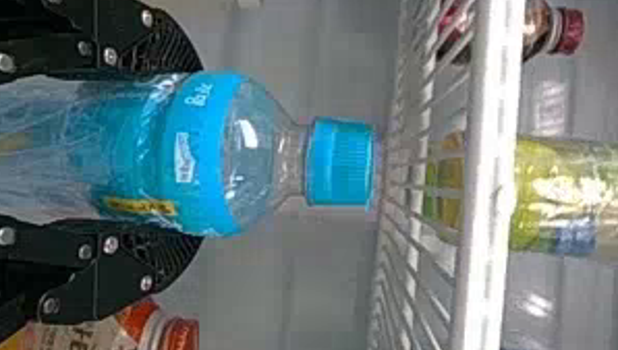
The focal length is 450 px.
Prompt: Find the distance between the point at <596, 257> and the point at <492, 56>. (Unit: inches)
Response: 5 inches

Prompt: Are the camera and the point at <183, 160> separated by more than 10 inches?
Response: no

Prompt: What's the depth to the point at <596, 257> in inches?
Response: 8 inches

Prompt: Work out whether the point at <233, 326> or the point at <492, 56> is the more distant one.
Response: the point at <233, 326>

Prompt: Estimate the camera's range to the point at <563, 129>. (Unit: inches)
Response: 19 inches

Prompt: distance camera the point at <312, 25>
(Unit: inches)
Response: 19 inches

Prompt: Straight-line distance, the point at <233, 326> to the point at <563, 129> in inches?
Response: 17 inches

